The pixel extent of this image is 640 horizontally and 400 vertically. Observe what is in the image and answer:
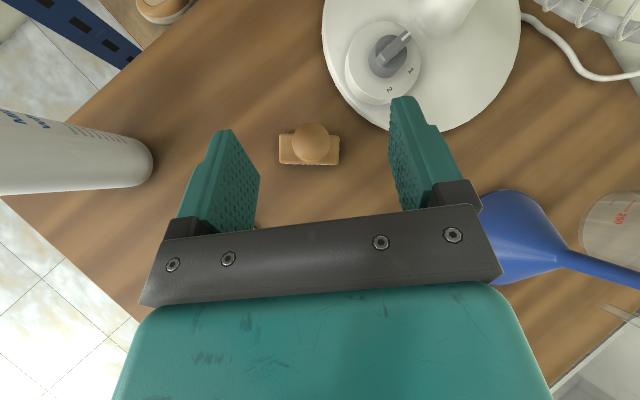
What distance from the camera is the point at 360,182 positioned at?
0.882 ft

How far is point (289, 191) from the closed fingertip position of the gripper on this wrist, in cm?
14.1

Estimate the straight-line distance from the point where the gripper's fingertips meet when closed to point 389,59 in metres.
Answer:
0.129

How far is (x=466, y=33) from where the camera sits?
0.740 ft

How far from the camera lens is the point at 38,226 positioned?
0.248m

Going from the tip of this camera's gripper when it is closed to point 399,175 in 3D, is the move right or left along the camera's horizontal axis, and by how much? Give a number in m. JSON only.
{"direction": "right", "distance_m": 0.038}

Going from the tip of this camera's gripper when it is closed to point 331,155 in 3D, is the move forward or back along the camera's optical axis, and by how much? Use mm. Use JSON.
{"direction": "forward", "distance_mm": 119}

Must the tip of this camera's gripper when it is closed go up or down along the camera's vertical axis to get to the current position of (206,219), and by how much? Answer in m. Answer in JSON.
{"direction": "down", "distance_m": 0.037}

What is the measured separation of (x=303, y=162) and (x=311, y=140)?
0.208 ft

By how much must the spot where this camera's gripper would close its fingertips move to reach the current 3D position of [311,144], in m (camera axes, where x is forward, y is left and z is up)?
(0.057, 0.004, 0.013)

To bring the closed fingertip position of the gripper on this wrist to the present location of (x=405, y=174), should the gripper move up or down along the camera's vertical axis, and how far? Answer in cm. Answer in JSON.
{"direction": "down", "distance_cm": 2.0}

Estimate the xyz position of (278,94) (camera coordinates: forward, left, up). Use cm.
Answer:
(25.3, 4.4, 11.1)

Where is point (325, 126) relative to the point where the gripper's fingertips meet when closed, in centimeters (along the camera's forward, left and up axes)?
(13.2, -0.8, 5.0)

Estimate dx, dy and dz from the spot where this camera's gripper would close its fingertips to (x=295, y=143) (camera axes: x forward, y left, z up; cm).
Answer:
(6.1, 1.7, 1.4)

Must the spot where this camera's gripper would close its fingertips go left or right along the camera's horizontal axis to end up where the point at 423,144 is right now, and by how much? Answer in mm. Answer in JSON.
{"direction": "right", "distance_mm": 40}

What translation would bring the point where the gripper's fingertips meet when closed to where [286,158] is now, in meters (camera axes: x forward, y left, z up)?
(0.116, 0.032, 0.012)

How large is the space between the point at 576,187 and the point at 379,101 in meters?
0.271

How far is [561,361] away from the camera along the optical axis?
1.026 ft

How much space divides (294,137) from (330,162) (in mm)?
67

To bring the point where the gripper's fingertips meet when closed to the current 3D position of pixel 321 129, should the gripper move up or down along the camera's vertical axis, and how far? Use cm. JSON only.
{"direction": "up", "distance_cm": 2.5}
